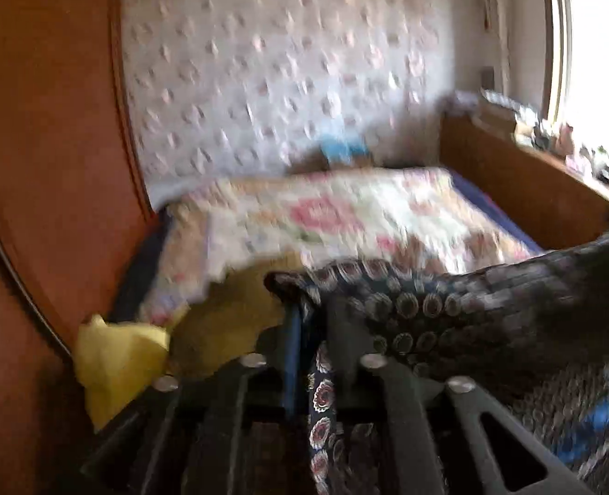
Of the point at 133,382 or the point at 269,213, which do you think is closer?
the point at 133,382

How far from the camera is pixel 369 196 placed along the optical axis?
1.20 m

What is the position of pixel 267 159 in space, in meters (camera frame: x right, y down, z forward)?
(-0.261, -0.605, 1.912)

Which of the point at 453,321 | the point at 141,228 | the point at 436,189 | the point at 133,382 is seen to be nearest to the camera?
the point at 453,321

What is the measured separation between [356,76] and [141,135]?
60.22 inches

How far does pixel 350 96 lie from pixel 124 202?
1580mm

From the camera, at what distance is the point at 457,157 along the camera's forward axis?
6.112 feet

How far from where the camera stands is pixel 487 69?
1.58 metres

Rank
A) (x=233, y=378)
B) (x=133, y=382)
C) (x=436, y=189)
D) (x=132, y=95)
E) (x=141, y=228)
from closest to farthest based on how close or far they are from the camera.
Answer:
(x=233, y=378) → (x=133, y=382) → (x=141, y=228) → (x=436, y=189) → (x=132, y=95)

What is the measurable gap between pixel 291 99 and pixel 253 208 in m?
1.03

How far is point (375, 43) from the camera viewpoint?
1.53m

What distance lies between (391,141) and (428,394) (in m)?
2.16

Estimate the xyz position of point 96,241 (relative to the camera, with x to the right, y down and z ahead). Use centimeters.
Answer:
(-57.4, -1.1, 63.8)

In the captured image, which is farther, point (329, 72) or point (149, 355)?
point (329, 72)

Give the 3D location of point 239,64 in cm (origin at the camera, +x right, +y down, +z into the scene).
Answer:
(-42.5, -115.1, 151.0)

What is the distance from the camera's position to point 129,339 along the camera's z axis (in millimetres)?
349

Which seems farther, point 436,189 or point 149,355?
point 436,189

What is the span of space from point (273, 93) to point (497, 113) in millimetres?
1479

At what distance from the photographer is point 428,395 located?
0.06m

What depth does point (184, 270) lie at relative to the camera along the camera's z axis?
0.75 meters

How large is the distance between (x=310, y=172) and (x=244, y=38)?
1.07m

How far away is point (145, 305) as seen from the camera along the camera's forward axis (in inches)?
25.08

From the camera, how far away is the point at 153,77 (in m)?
1.43
